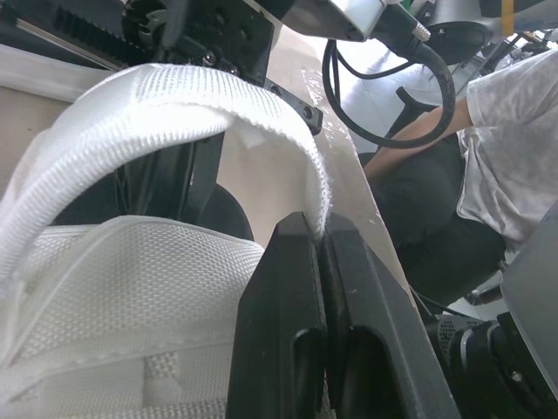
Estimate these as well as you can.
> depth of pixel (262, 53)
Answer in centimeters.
That's 12.2 centimeters.
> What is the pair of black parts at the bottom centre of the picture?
The gripper's jaws
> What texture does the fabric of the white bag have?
It has a fine, mesh-like woven texture.
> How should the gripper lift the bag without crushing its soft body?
Lift it by the strap.
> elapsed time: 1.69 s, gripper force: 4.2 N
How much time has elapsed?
1.69 s
